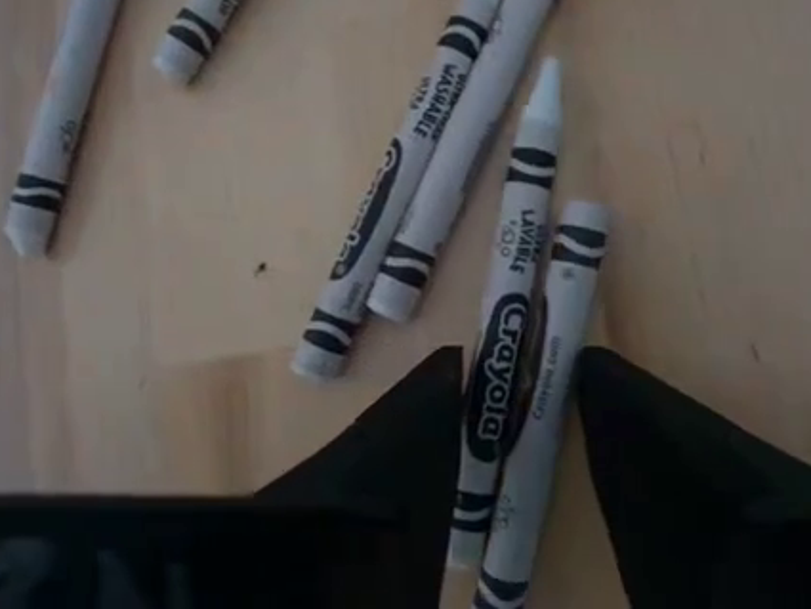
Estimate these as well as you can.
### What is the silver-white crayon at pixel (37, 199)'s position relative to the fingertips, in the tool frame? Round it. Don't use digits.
ten centimetres left, three centimetres up, three centimetres forward

